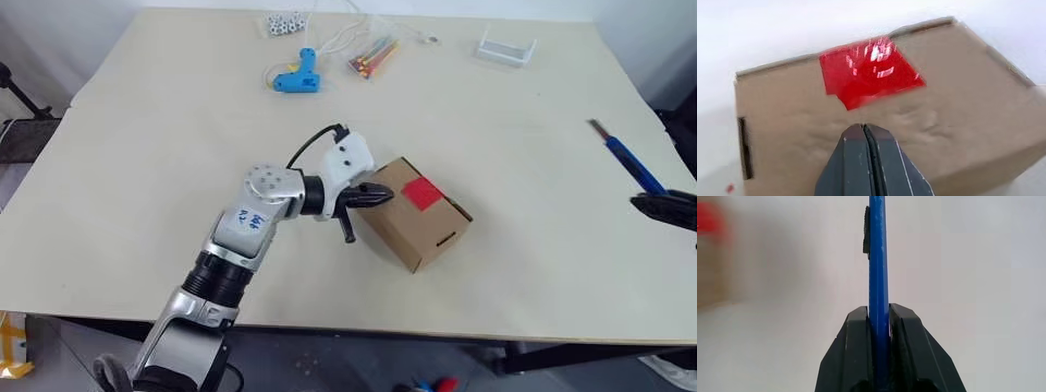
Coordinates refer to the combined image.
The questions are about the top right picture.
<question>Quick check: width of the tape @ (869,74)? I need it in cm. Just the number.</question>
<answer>4.7</answer>
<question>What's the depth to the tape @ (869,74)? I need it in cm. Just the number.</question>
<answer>12.7</answer>
